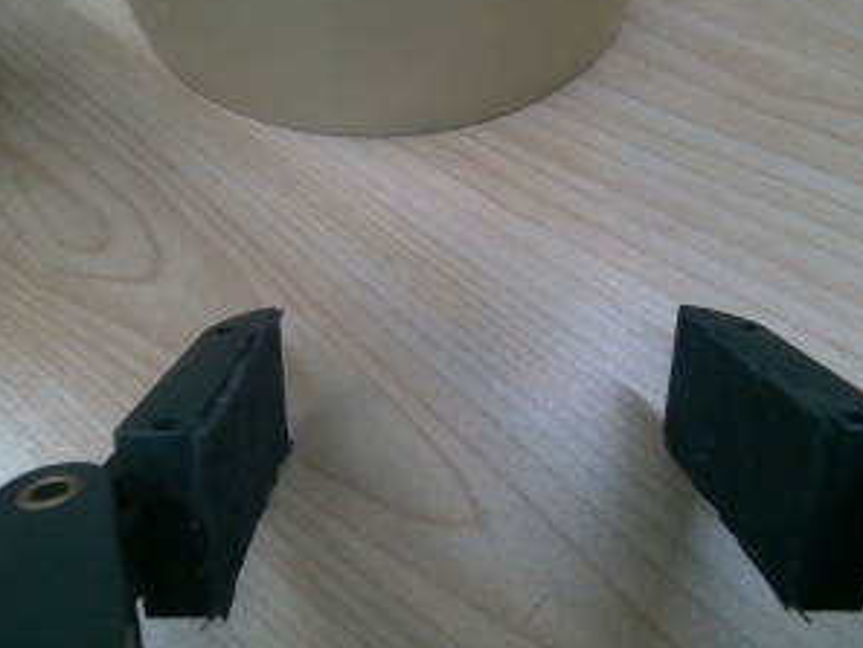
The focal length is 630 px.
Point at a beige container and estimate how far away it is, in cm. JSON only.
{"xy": [335, 45], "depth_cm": 12.0}
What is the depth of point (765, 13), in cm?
16.2
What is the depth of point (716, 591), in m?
0.093
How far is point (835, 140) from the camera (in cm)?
13.9
